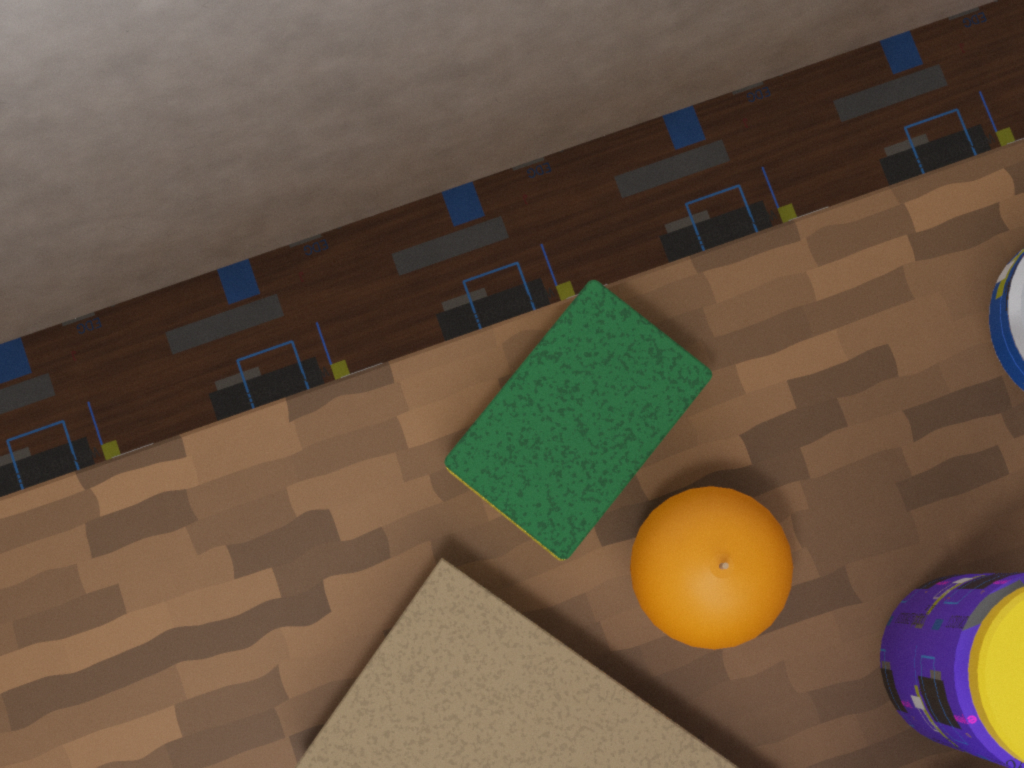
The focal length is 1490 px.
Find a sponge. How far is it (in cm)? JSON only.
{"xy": [577, 420], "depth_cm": 65.1}
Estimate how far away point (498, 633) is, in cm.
63.0
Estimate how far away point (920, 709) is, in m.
0.610
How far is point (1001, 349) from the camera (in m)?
0.671
